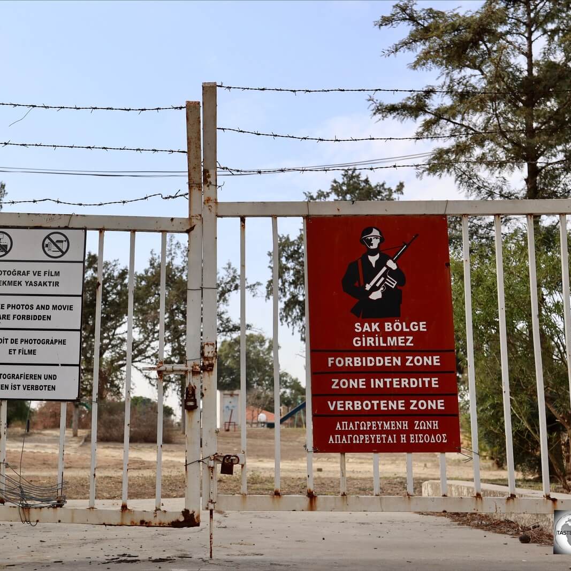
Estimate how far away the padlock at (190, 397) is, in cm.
453.5
